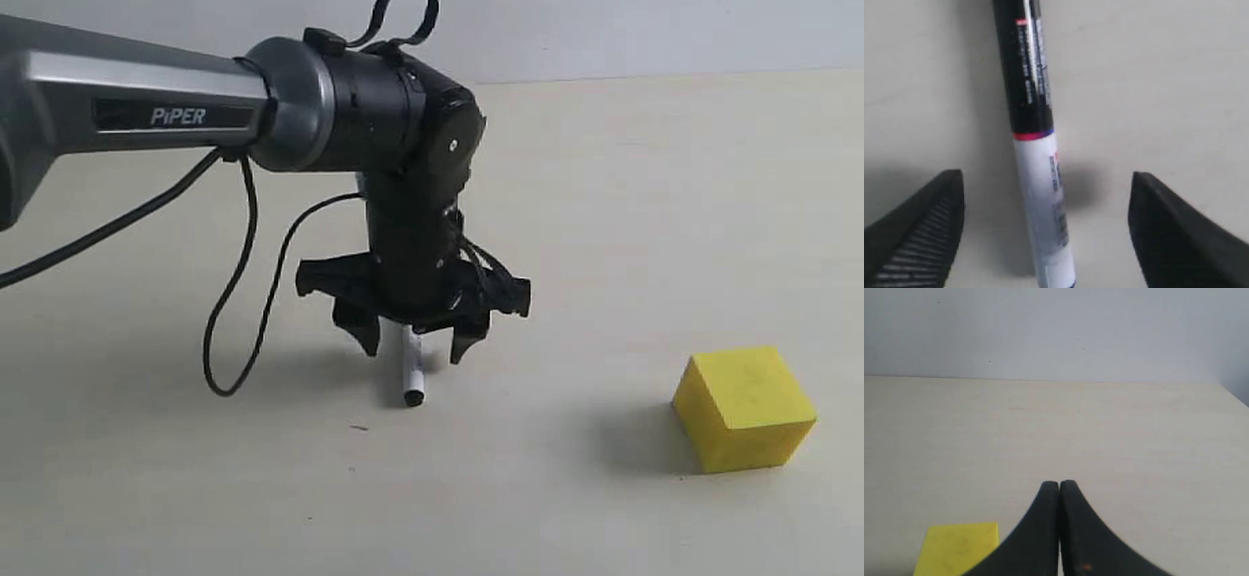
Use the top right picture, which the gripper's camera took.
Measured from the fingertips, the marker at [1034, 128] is 2.7 centimeters away.
